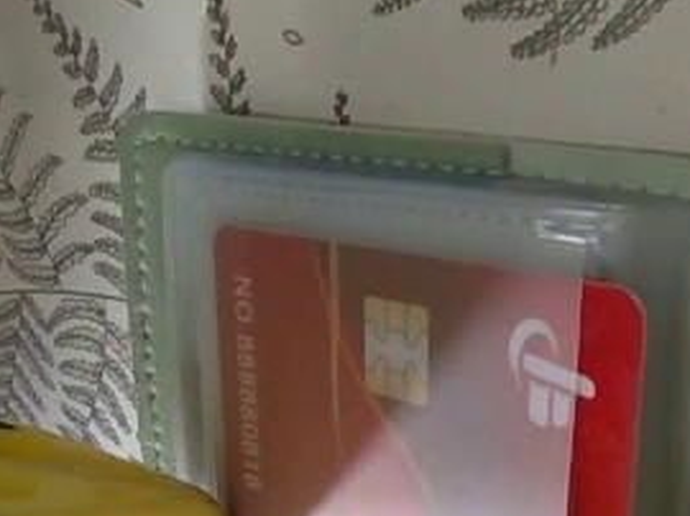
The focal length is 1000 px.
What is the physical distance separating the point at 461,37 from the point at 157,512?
2.53 inches

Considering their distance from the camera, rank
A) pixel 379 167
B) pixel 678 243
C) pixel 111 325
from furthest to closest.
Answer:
pixel 111 325 > pixel 379 167 > pixel 678 243

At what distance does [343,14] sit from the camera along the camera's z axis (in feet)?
0.390

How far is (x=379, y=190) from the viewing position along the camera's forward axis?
111 millimetres

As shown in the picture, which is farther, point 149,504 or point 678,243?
point 149,504

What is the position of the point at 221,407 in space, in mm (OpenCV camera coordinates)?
(-16, 20, 133)

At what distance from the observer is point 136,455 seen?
163 millimetres

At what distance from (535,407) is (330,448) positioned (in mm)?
30

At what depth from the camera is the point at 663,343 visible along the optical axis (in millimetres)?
93

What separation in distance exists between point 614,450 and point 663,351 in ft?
0.036

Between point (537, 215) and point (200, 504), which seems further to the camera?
point (200, 504)

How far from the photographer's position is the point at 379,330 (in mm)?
111

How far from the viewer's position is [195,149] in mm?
138

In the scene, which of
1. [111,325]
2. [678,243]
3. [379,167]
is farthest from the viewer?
[111,325]

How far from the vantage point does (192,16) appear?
0.136 meters

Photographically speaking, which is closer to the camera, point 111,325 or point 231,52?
point 231,52

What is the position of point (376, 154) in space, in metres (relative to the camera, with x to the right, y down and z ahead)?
(0.004, -0.012, 0.118)

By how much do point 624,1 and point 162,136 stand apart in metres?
0.068

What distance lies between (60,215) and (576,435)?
10.0cm

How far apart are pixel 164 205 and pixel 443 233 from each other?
5.5 centimetres

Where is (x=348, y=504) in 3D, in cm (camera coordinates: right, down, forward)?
(0.1, 3.0, 11.9)

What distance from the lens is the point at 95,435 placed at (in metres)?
0.170

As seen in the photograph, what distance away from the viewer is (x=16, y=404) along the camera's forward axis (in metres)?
0.185
